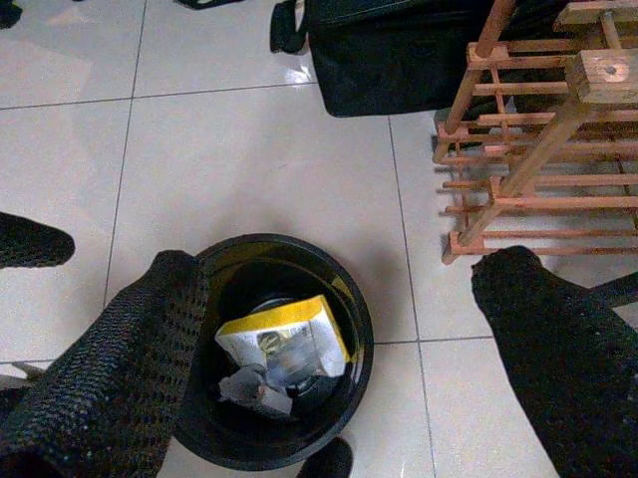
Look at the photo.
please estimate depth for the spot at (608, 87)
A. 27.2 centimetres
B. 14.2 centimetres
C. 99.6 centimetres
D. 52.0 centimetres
A
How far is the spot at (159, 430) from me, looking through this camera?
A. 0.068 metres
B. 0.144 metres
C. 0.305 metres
A
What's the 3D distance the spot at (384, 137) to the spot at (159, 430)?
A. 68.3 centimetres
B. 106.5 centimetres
A
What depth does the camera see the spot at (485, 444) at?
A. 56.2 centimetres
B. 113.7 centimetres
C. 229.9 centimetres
A
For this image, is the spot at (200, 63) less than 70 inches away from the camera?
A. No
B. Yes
B
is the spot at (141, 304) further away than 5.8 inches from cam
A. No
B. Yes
A
